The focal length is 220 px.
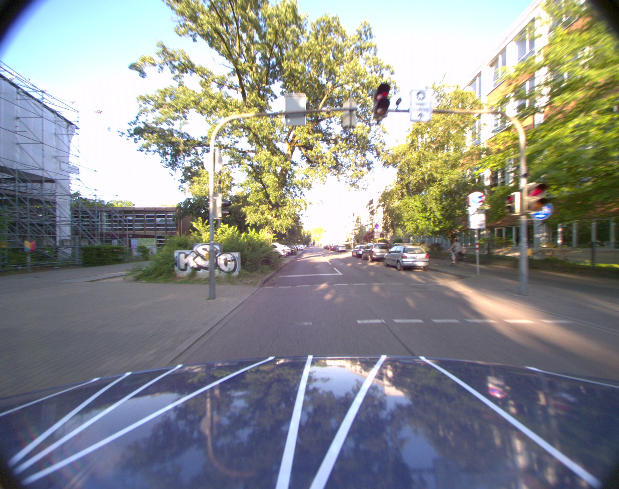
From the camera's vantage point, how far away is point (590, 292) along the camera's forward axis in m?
7.91

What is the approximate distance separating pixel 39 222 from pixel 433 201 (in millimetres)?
29965

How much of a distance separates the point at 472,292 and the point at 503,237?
1310cm

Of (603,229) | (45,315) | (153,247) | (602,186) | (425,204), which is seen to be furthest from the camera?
(153,247)

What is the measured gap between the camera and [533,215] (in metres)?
5.64

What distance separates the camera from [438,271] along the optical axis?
14776mm

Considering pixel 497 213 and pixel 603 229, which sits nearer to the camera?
pixel 497 213

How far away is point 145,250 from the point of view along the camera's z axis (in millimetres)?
18098

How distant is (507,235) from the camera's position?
19182mm

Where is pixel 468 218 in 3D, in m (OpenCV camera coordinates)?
(7.11, -1.29, 9.78)

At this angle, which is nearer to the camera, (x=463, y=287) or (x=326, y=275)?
(x=463, y=287)

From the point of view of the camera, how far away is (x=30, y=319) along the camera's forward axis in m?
4.84

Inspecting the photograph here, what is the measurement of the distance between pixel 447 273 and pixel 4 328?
17458 millimetres

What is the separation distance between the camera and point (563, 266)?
1107cm

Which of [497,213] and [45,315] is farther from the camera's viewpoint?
[497,213]

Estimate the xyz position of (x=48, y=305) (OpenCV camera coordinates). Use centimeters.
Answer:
(-699, 157, 580)

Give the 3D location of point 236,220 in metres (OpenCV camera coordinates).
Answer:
(-14.48, -5.14, 42.30)

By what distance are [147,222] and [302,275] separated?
4218 cm

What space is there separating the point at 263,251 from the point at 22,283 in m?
9.63

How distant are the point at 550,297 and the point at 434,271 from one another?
7.36 meters

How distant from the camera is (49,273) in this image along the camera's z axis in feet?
37.6

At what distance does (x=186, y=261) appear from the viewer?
9.18 meters

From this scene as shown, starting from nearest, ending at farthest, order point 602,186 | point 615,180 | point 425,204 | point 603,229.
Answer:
1. point 615,180
2. point 602,186
3. point 603,229
4. point 425,204
